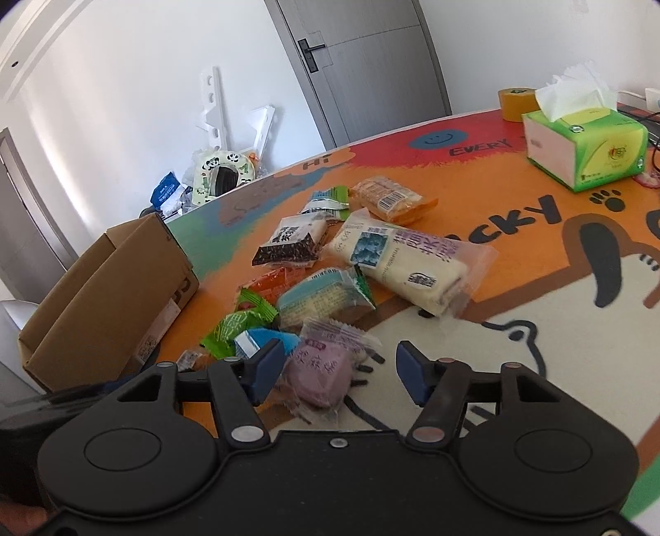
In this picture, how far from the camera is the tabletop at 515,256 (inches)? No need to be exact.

Looks like 8 in.

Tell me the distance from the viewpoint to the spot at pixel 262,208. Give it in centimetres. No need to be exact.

44 cm.

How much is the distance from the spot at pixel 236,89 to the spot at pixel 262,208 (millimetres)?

Roughly 1606 mm.

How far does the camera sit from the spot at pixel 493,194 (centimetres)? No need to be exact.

It's 27 cm away.

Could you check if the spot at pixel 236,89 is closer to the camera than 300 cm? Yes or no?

Yes.

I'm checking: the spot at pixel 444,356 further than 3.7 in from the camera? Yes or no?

Yes.

